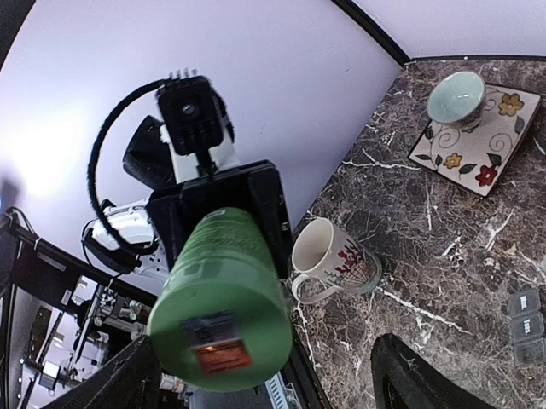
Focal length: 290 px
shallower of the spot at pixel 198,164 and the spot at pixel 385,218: spot at pixel 198,164
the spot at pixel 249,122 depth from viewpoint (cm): 70.8
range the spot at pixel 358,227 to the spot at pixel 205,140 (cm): 45.9
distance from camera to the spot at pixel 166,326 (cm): 8.5
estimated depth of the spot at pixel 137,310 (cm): 124.4
